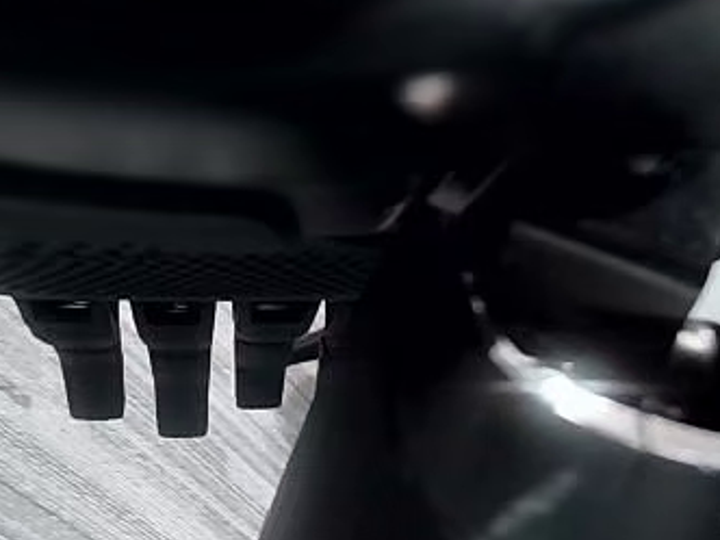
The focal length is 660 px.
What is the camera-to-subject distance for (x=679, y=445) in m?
0.06

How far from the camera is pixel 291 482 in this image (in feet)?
0.23

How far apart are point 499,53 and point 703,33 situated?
0.052 feet

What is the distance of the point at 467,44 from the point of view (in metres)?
0.06

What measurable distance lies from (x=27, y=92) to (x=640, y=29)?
0.05 m

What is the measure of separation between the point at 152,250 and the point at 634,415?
0.05 m

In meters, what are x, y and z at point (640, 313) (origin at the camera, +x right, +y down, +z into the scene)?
(0.025, 0.004, 0.065)

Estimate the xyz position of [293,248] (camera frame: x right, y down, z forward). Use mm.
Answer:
(-7, -2, 72)

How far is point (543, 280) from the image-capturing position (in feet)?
0.21

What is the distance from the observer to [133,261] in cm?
7.6

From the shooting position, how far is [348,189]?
0.06 meters

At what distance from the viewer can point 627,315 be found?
0.07m

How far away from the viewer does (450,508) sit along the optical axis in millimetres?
56

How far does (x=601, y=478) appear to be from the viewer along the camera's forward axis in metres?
0.06

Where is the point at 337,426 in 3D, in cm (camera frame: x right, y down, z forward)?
(-0.2, 1.6, 6.6)

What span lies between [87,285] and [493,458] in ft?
0.19
